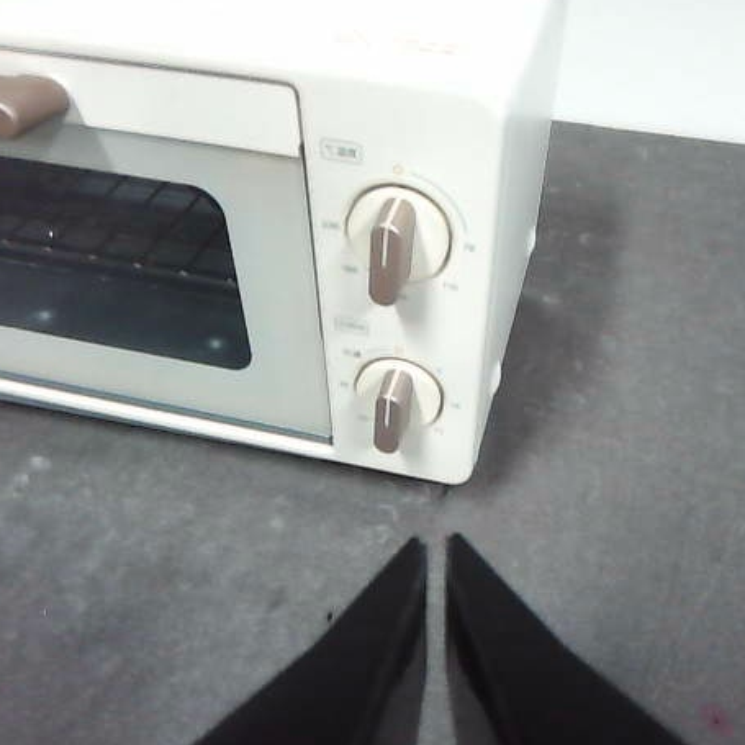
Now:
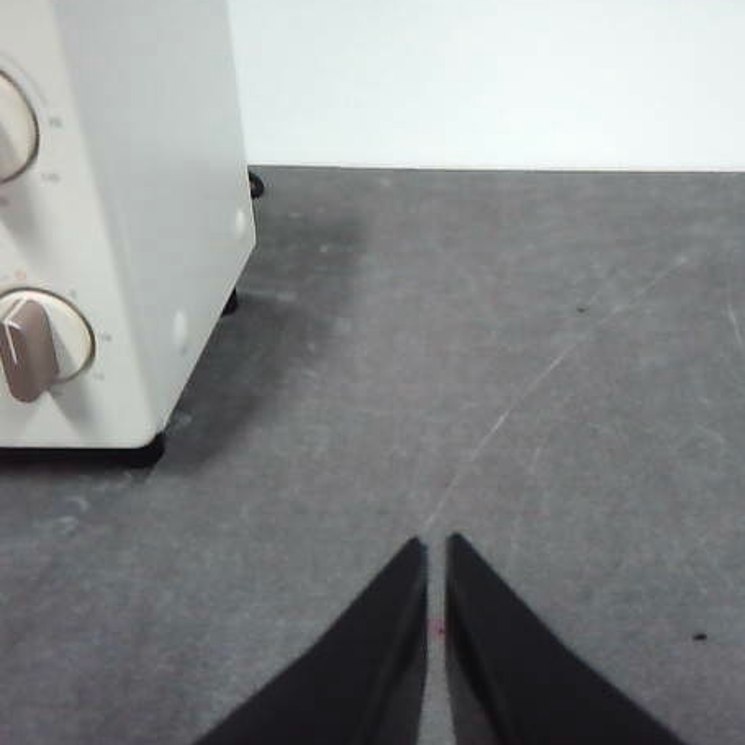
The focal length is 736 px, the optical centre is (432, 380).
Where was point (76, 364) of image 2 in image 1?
[424, 420]
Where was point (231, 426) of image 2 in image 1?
[511, 450]
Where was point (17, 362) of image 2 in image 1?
[387, 426]
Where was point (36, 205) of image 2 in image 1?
[431, 304]
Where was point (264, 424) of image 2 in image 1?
[541, 454]
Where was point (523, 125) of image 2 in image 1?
out of view
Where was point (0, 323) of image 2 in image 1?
[382, 395]
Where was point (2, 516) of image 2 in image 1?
[331, 515]
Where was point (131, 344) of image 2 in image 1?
[473, 412]
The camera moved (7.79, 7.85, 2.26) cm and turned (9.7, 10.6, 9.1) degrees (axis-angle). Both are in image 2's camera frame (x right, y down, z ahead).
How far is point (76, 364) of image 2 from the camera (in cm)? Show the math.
Match in image 1: (424, 420)
Lens distortion: small
Corrected for the turn = (424, 420) rotated by (-9.7, -10.6, -9.1) degrees = (301, 561)
Disparity in x = 301 - 76 = 225 px
Pixels from centre = 301 - 432 = -131 px
Depth = (focal length × move right - pixels from centre × move ahead) / disparity = (736 × 7.79 - (-131) × 2.26) / 225 = (5733.44 - (-296.06)) / 225 = 6029.5 / 225 = 26.8 cm
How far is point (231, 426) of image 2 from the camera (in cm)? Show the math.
Match in image 1: (511, 450)
Lens distortion: small
Corrected for the turn = (511, 450) rotated by (-9.7, -10.6, -9.1) degrees = (395, 575)
Disparity in x = 395 - 231 = 164 px
Pixels from centre = 395 - 432 = -37 px
Depth = (focal length × move right - pixels from centre × move ahead) / disparity = (736 × 7.79 - (-37) × 2.26) / 164 = (5733.44 - (-83.62)) / 164 = 5817.06 / 164 = 35.5 cm
